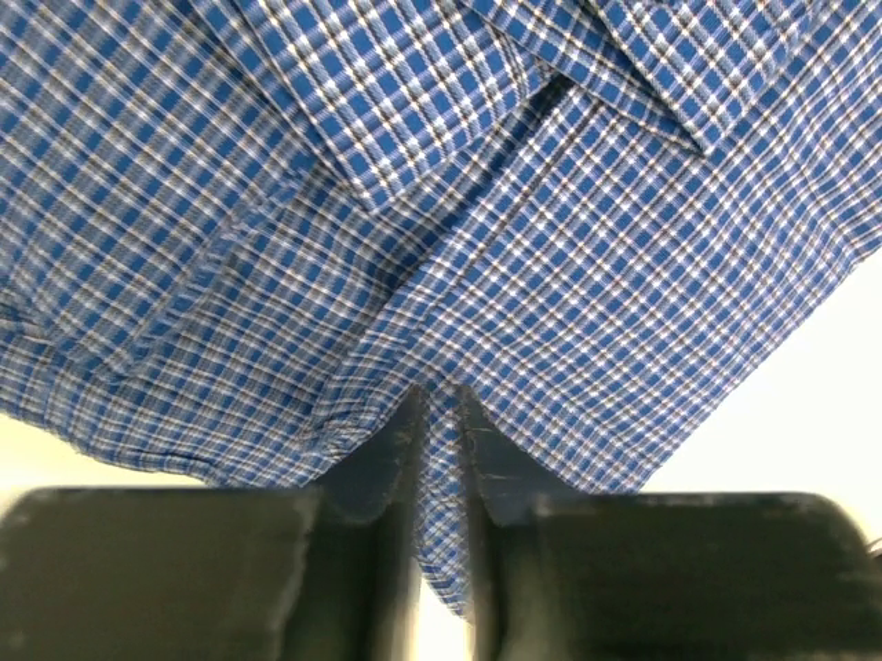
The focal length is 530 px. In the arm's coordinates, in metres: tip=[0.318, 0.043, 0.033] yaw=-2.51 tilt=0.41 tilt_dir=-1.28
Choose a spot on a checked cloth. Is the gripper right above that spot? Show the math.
Checked cloth: at (443, 523)
Where the gripper would land: (436, 370)
Error right in the image: about 0.001 m
Error up in the image: about -0.066 m
Image right, in the arm's axes = (cos(yaw), sin(yaw)) = (cos(-2.51), sin(-2.51)) = (-0.807, -0.590)
Image up, in the arm's axes = (-sin(yaw), cos(yaw)) = (0.590, -0.807)
Move = error right * image right + error up * image up = 0.001 * (-0.807, -0.590) + (-0.066) * (0.590, -0.807) = (-0.040, 0.053) m
Target = tip + move = (0.318, 0.043) + (-0.040, 0.053) = (0.278, 0.096) m
Distance to move = sqrt((-0.040)^2 + 0.053^2) = 0.066 m
Lined up (within 0.02 m)? 0.066 >= 0.02, so no
